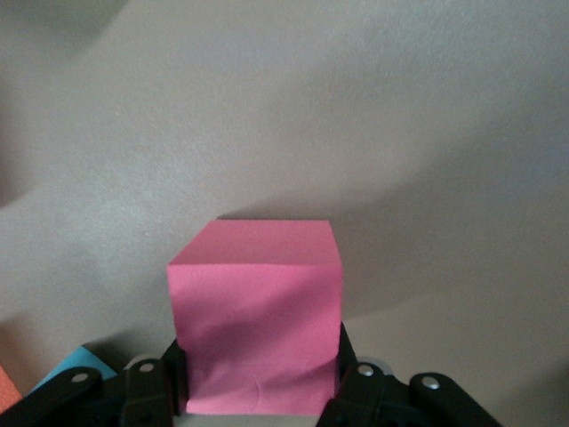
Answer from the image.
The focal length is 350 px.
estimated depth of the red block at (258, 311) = 11.9 cm
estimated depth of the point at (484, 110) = 15.8 cm
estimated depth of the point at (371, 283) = 18.1 cm
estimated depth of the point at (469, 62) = 15.4 cm
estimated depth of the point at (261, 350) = 12.3 cm
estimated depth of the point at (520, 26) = 15.0 cm
